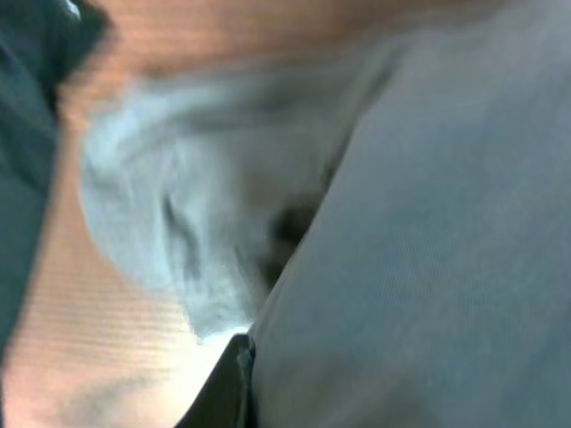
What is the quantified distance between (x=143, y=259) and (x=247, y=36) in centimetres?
17.7

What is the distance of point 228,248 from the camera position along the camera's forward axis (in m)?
0.290

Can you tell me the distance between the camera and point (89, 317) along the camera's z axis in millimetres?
292

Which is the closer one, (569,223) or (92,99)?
(569,223)

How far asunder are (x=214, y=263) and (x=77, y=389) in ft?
0.467

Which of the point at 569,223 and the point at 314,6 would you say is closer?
the point at 569,223

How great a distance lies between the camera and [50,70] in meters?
0.268

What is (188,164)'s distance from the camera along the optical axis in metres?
0.287

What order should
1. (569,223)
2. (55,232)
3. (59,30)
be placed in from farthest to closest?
1. (55,232)
2. (59,30)
3. (569,223)

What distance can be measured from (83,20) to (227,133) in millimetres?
129

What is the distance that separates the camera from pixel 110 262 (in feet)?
0.955

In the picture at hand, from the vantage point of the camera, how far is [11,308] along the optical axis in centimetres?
28.6

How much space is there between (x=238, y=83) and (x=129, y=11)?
0.316 ft

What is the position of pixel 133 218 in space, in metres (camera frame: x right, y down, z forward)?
(-0.111, 0.003, 0.289)

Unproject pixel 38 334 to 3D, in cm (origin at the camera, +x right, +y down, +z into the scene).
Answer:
(-18.6, 9.1, 29.2)

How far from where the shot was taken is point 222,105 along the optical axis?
0.945 feet

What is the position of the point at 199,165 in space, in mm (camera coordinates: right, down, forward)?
(-62, -34, 287)

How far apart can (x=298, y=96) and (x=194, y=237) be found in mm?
124

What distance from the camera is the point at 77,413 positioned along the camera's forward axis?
29.4 centimetres

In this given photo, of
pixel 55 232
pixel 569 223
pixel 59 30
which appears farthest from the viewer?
pixel 55 232

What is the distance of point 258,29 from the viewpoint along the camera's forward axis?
28.8cm

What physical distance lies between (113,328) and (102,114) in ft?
0.517
